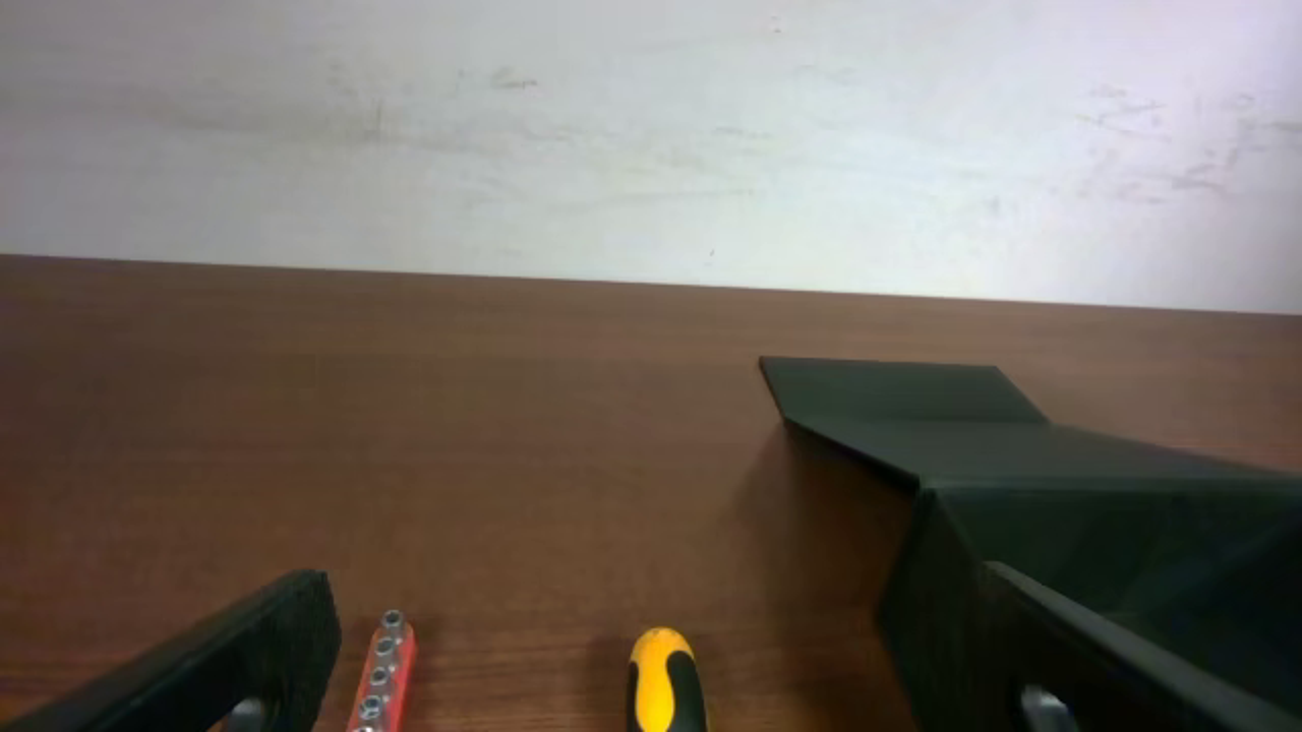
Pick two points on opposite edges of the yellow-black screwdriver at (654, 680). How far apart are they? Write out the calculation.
Real span ≈ 2.6 cm
Opposite edges: (629, 680), (698, 680)
Span in the image = 698 - 629 = 69 px
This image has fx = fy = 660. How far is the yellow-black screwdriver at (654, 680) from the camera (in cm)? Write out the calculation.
Distance from the camera = focal length × real span / span in the image = 660 × 2.6 / 69 = 24.9 cm
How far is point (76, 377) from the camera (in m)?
0.418
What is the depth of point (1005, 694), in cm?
8.5
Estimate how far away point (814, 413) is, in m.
0.464
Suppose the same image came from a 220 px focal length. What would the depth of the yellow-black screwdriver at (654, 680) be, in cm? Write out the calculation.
Distance from the camera = focal length × real span / span in the image = 220 × 2.6 / 69 = 8.3 cm
